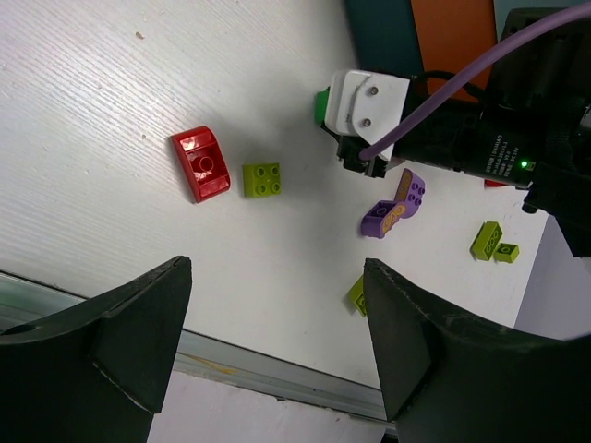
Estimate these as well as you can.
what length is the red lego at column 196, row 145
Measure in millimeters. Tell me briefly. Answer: The maximum extent of the red lego at column 196, row 145 is roughly 60 mm.
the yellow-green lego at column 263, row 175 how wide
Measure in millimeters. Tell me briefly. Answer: The real-world width of the yellow-green lego at column 263, row 175 is close to 36 mm.
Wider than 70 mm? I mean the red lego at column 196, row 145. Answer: no
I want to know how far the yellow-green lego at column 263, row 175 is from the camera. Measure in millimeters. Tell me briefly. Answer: Looking through the camera, the yellow-green lego at column 263, row 175 is about 349 mm away.
